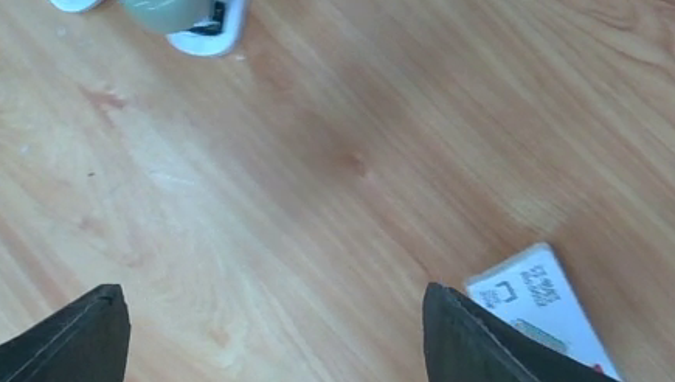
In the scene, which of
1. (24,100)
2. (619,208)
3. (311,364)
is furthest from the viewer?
(24,100)

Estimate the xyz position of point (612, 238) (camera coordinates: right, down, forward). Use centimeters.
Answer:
(9.6, 1.7, 24.4)

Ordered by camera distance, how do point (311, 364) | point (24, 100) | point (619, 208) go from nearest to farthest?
1. point (619, 208)
2. point (311, 364)
3. point (24, 100)

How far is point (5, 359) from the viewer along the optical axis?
0.307ft

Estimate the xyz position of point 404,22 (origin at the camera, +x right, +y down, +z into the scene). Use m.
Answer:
(0.024, -0.063, 0.255)

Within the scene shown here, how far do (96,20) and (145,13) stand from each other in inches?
2.87

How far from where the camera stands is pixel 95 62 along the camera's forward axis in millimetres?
278

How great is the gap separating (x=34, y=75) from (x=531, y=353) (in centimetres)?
25.4

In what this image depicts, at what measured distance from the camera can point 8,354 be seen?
0.096 m

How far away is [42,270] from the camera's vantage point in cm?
28.4

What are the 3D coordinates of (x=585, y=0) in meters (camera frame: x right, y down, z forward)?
(0.086, -0.066, 0.244)

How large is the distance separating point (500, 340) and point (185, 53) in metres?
0.202

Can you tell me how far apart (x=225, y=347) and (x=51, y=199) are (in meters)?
0.101

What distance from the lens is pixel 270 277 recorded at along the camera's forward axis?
0.266 m

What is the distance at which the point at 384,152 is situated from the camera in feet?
0.845

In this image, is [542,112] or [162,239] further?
[162,239]

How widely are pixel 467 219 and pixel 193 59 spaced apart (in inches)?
4.95

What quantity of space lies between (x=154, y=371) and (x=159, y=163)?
0.089 meters

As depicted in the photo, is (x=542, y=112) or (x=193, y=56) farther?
(x=193, y=56)

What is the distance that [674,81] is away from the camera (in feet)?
0.787

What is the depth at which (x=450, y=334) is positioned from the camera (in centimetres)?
12.2

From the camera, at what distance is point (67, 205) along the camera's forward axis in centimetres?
28.2

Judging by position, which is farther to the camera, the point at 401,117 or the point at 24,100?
the point at 24,100
